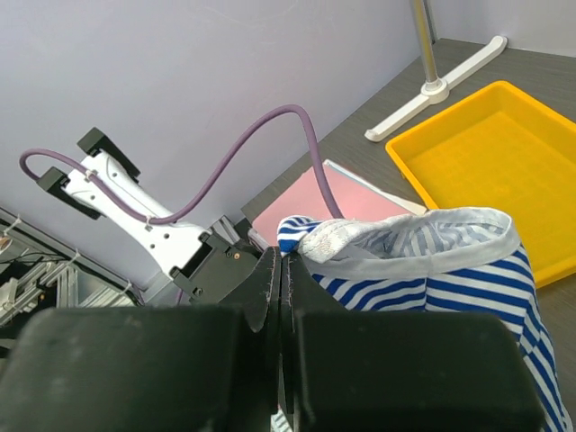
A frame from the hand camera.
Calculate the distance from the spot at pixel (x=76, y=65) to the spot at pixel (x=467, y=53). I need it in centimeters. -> I'd say 85.5 cm.
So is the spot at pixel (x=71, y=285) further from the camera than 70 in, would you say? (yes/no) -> No.
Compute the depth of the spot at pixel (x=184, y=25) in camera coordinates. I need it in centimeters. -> The spot at pixel (x=184, y=25) sits about 67.4 cm away.
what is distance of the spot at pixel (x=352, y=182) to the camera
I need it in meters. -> Its depth is about 0.742 m.
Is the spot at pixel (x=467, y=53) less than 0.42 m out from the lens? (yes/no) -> No.
